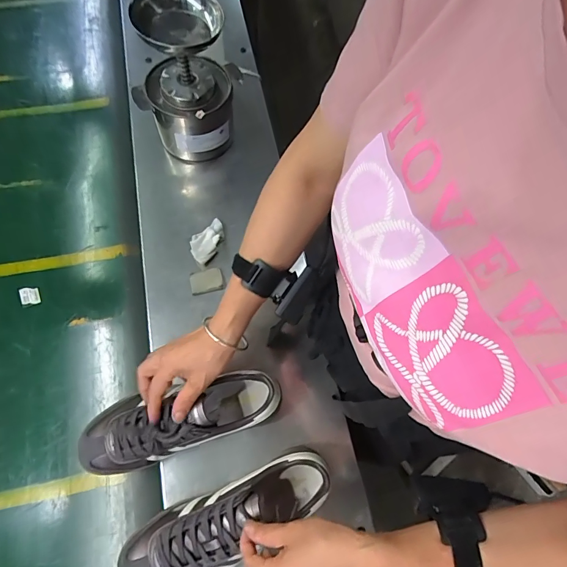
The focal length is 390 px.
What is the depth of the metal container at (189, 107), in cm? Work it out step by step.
Edges: (192, 55), (192, 162)
True span across the view ≈ 19.0 cm
Span in pixels = 162 − 55 = 107 px
Depth = focal length × true span / span in pixels = 390 × 19.0 / 107 = 69.3 cm
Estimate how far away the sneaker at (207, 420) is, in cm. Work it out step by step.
Edges: (77, 457), (277, 382)
True span across the view ≈ 27.6 cm
Span in pixels = √((277 − 77)² + (457 − 382)²) = 214 px
Depth = focal length × true span / span in pixels = 390 × 27.6 / 214 = 50.3 cm
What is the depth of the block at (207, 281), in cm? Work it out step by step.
Edges: (190, 285), (223, 277)
True span across the view ≈ 5.6 cm
Span in pixels = √((223 − 190)² + (285 − 277)²) = 34 px
Depth = focal length × true span / span in pixels = 390 × 5.6 / 34 = 64.2 cm
